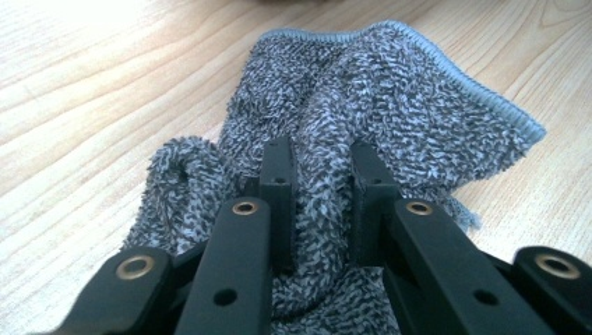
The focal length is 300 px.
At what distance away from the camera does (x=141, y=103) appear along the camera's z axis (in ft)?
0.43

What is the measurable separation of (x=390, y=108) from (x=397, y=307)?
0.205 ft

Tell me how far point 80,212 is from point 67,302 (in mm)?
30

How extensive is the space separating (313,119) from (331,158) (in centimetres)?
1.7

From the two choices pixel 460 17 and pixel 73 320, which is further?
pixel 460 17

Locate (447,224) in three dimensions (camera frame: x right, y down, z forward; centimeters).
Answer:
(3.4, 1.3, 6.8)

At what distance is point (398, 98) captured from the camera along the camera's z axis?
0.10m

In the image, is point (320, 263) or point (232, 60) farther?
point (232, 60)

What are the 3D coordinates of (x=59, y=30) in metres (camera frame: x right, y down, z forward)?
(-0.112, -0.065, 0.142)

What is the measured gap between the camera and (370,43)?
0.11 metres

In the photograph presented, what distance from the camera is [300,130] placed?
0.10 m

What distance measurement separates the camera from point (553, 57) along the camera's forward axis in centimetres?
18.8

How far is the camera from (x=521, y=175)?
0.485 feet

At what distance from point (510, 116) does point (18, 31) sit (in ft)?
0.70

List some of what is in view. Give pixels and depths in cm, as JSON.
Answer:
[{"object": "pale wood-grain bench", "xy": [83, 105], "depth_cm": 12.8}, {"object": "grey cloth", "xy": [363, 105], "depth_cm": 10.2}]

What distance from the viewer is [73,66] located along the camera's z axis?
135 mm

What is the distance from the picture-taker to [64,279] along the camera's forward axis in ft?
0.33

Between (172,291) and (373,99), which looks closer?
(172,291)
